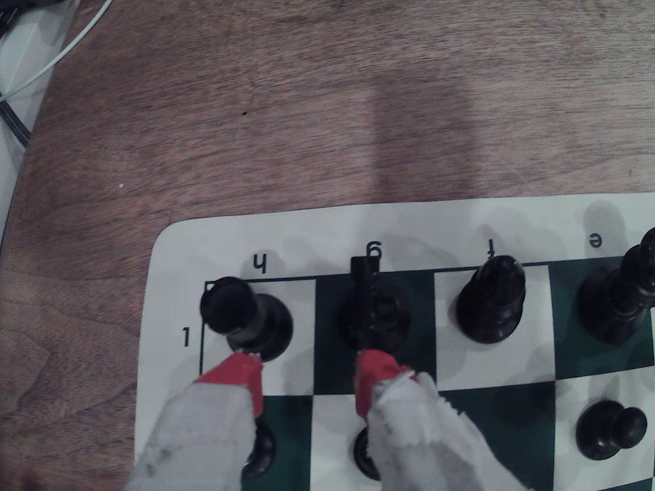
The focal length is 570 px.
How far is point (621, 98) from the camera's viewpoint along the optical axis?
7.24 inches

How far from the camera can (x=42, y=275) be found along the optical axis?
0.674 ft

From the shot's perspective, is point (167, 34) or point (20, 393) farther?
point (167, 34)

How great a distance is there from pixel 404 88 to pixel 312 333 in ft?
0.315

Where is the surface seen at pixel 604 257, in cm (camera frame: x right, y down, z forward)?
(9.3, 0.4, 16.5)

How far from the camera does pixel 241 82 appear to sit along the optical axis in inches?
8.55

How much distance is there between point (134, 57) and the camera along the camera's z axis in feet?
0.777

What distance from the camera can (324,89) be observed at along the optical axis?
208 millimetres

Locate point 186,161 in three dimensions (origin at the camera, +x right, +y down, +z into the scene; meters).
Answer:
(-0.054, -0.032, 0.208)

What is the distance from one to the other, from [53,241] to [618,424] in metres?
0.216

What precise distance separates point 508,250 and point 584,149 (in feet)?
0.166

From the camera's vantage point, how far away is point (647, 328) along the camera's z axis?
6.07 inches

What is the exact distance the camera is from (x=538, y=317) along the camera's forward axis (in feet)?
0.538

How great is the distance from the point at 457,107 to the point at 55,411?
0.189 m

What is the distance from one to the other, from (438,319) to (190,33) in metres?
0.167

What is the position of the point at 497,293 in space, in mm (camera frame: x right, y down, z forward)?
(43, 12, 135)

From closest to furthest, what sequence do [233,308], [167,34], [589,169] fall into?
[233,308] < [589,169] < [167,34]

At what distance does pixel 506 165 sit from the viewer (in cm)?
18.3

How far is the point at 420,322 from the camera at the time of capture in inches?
6.72

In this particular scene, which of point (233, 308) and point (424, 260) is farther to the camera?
point (424, 260)

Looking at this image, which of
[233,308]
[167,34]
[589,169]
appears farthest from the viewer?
[167,34]

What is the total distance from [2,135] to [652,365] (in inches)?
12.95

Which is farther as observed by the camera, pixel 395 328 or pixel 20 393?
pixel 20 393
